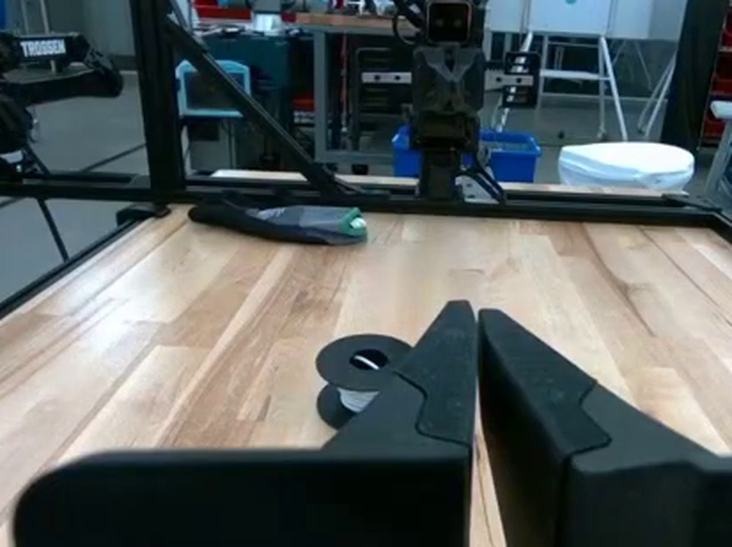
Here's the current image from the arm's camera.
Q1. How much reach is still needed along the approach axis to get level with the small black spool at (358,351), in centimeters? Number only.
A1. 23.5

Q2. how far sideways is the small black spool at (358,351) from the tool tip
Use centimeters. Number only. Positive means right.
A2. -5.3

